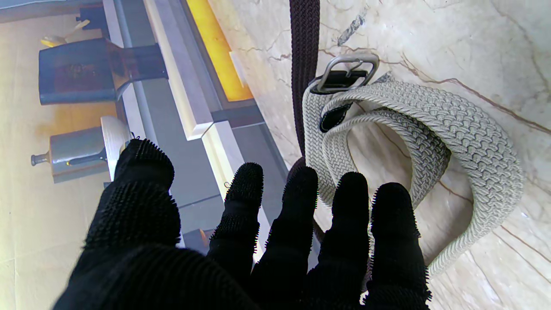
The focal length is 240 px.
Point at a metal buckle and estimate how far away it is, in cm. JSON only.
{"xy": [362, 58], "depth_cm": 18.8}
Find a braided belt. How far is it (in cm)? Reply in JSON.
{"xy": [444, 127], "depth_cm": 12.3}
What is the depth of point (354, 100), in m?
0.20
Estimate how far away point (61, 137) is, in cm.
44.3
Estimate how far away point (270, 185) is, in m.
0.49
